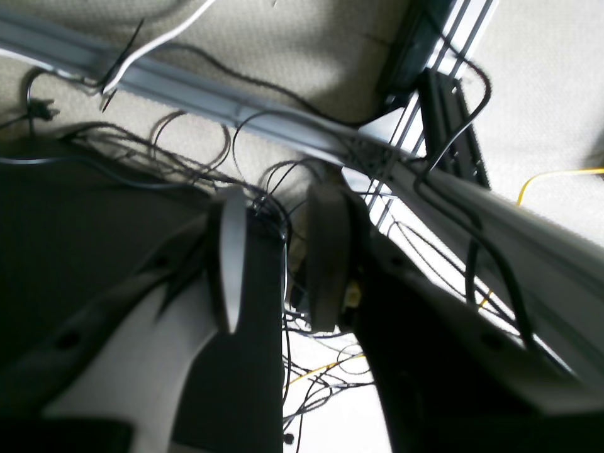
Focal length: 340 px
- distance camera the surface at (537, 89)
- 24.0in.
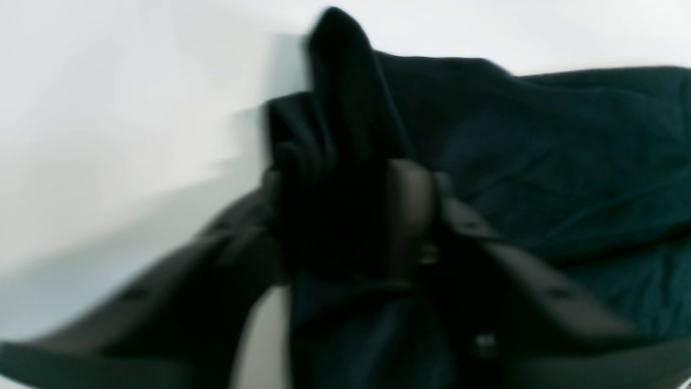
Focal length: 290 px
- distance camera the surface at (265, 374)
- 4.9in.
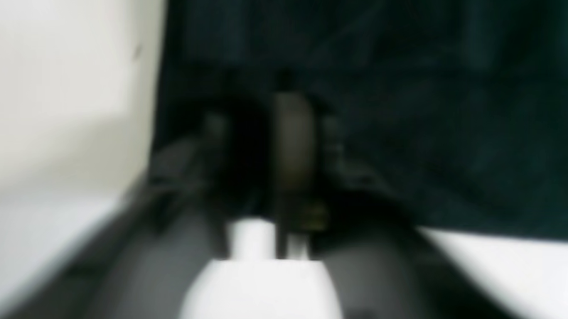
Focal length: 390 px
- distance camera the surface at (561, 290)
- 5.3in.
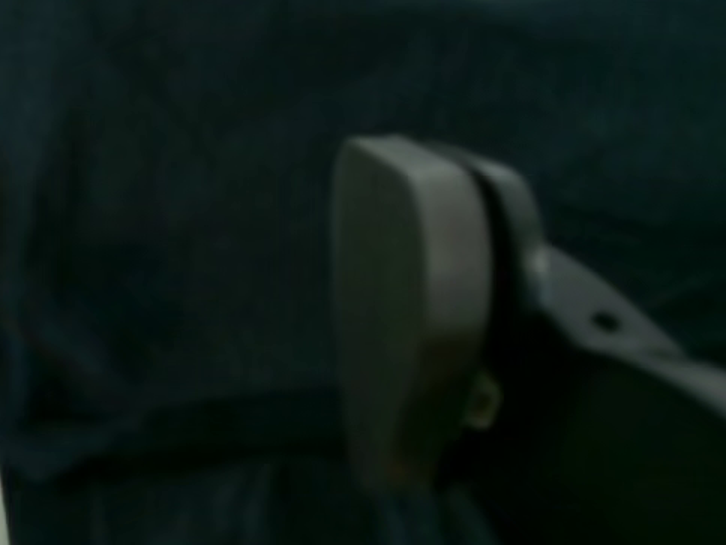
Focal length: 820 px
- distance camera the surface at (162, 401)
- 5.9in.
